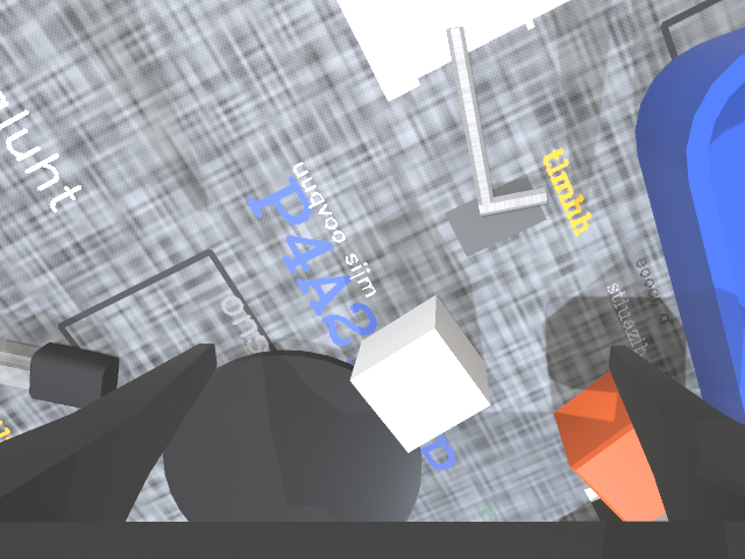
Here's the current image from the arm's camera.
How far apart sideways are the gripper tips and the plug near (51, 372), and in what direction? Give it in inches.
left 5 inches
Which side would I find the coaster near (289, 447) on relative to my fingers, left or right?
left
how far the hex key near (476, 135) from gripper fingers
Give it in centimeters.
7 centimeters
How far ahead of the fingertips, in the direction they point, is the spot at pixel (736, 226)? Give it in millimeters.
31 millimeters
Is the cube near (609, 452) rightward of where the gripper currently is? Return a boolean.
true
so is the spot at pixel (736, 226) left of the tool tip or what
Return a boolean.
false
